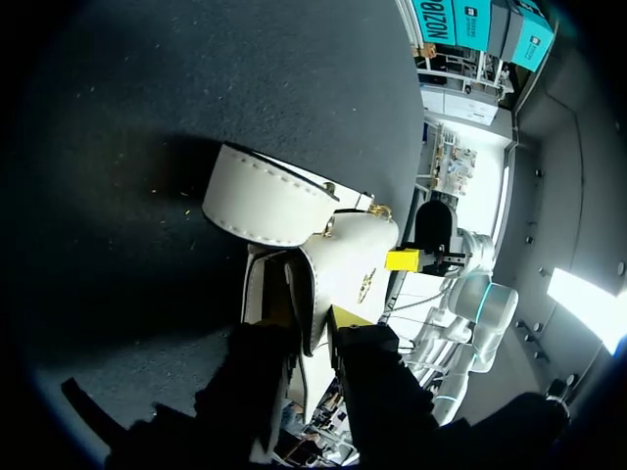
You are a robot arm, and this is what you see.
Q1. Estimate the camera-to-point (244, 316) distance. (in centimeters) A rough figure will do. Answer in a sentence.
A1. It's about 11cm away.

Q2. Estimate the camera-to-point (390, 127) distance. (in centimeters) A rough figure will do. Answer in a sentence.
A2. It's about 24cm away.

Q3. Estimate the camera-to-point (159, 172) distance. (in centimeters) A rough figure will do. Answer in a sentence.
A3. It's about 5cm away.

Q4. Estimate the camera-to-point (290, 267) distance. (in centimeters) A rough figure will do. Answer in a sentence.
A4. It's about 9cm away.

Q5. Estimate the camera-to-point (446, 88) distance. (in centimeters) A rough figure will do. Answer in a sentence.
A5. It's about 249cm away.

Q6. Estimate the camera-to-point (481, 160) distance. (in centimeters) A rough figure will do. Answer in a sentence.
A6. It's about 364cm away.

